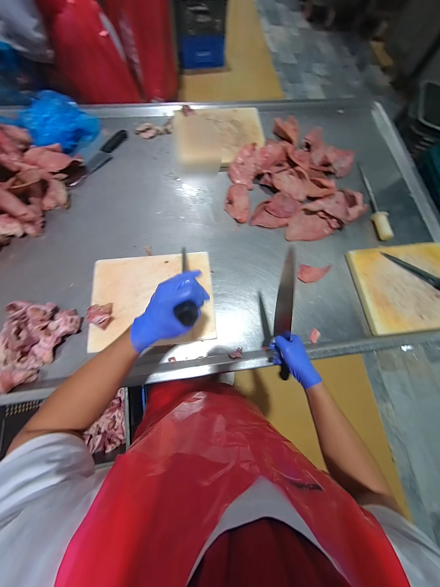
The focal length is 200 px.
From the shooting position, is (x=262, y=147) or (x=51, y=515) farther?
(x=262, y=147)

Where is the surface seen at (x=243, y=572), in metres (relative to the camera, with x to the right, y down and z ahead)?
(0.014, 0.173, 0.126)

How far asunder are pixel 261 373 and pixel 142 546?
1.30m

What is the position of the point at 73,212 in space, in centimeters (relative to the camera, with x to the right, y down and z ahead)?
(-52.6, -29.0, 73.2)

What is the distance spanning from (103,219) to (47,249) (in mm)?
206

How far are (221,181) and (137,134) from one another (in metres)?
0.41

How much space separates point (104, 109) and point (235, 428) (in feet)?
3.94

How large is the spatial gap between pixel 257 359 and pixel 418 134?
126.3 centimetres

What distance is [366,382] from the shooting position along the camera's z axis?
137.1 centimetres

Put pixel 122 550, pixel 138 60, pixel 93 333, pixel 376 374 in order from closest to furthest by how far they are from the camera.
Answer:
1. pixel 122 550
2. pixel 93 333
3. pixel 376 374
4. pixel 138 60

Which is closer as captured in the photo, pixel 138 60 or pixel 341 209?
pixel 341 209

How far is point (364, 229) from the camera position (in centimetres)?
78.0

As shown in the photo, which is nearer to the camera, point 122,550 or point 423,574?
point 122,550

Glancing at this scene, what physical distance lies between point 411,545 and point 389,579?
0.07 metres

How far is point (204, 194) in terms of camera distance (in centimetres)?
80.2

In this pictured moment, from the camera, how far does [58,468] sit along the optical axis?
22.5 centimetres

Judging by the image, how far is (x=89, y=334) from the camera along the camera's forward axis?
594 millimetres

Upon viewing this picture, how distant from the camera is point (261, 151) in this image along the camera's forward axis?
0.82 meters

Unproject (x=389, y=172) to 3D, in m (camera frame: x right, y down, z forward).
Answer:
(0.716, -0.512, 0.856)

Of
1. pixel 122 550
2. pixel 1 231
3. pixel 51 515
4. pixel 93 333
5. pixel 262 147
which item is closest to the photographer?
pixel 122 550

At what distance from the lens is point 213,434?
26.8 cm

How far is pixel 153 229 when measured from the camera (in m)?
0.74

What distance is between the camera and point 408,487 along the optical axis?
1.18 m
